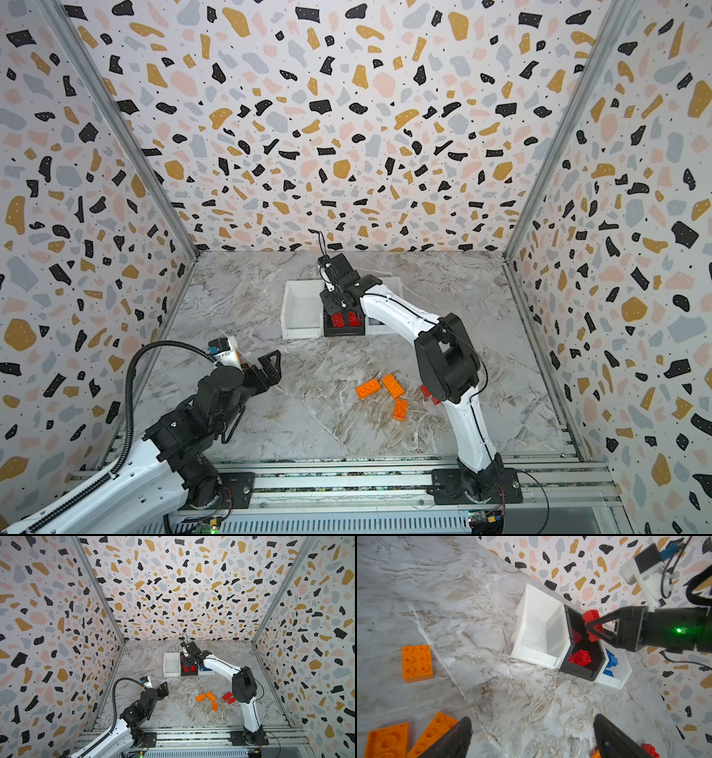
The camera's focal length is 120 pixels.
Input: What's the depth to the black bin @ (575, 669)? In mm, please.
Output: About 315 millimeters.
Input: How far am I from the red bricks @ (581, 657), measured at the fingertips? In mm, please.
Output: About 290 millimeters.
Input: How far to the side of the end effector does the black bin @ (575, 669) lie? In mm, please.
Output: 114 millimeters right.
